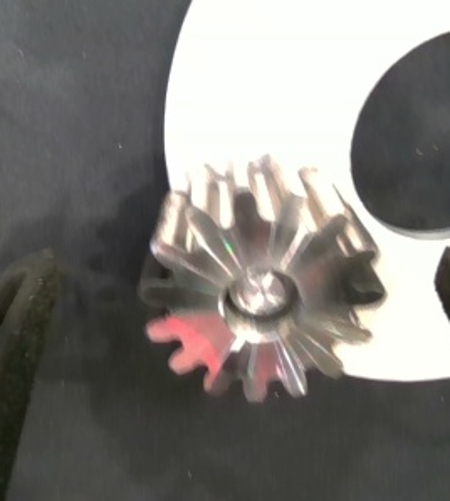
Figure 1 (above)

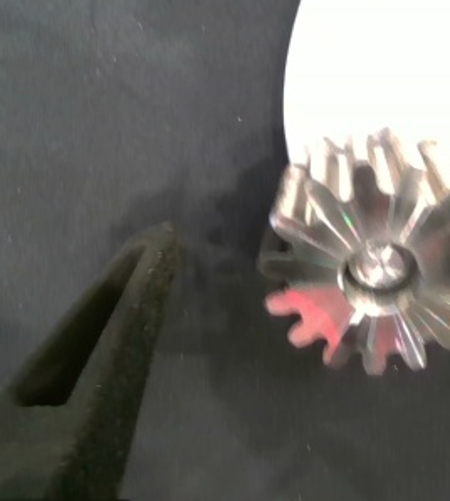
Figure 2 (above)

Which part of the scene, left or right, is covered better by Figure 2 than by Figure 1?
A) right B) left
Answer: B) left
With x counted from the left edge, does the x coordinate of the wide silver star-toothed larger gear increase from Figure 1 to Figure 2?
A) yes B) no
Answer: A) yes
